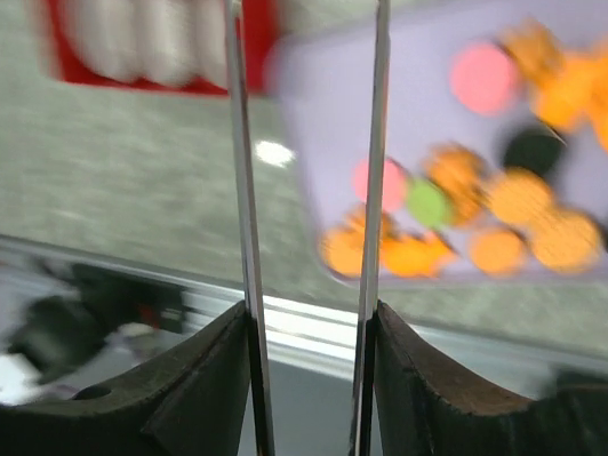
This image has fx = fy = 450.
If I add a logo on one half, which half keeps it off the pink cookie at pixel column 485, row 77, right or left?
left
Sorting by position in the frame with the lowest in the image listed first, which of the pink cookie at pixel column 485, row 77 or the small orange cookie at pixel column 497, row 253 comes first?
the small orange cookie
